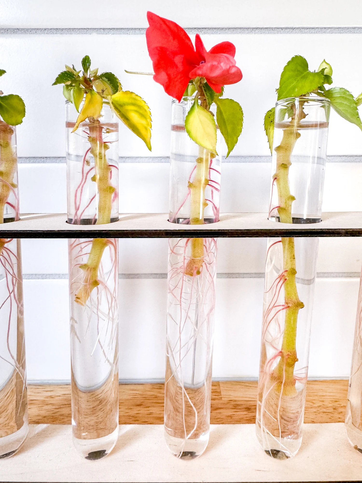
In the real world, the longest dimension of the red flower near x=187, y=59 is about 41 millimetres.
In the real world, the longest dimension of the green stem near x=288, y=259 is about 128 millimetres.
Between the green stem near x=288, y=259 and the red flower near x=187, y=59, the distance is 96 millimetres.
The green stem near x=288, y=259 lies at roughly 258 millimetres from the camera.
